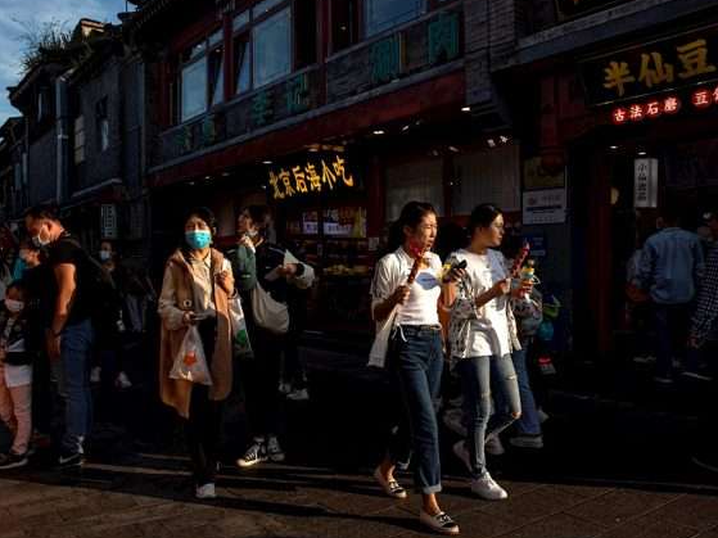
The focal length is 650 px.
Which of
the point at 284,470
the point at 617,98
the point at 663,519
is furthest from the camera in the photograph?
the point at 617,98

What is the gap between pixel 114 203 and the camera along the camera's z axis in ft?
65.0

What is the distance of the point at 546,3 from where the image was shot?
8.75 meters

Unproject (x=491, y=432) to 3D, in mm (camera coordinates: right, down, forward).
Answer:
(955, 1180, 4691)

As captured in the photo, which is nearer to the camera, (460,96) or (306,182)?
(460,96)

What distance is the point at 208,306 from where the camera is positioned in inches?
179

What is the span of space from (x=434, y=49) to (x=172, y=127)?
33.5 feet

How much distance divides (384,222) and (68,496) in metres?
8.58

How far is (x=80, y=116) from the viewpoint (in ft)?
79.6

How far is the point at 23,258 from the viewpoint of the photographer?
235 inches

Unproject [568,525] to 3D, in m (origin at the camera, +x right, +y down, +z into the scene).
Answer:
(1.24, 1.52, 3.85)

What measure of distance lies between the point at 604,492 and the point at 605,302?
514 centimetres

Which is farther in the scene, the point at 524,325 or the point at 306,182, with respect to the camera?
the point at 306,182

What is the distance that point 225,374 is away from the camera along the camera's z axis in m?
4.55

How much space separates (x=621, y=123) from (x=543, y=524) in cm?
577

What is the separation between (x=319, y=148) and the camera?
492 inches

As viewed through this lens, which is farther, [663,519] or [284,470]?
[284,470]

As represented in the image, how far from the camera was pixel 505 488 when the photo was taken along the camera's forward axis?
453cm

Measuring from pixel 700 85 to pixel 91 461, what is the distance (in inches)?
284

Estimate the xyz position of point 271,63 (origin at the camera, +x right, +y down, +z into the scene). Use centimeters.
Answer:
(-194, -455, 1435)

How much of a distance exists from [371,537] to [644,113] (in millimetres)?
6184

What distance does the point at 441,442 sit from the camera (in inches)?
221

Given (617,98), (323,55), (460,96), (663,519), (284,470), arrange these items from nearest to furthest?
(663,519), (284,470), (617,98), (460,96), (323,55)
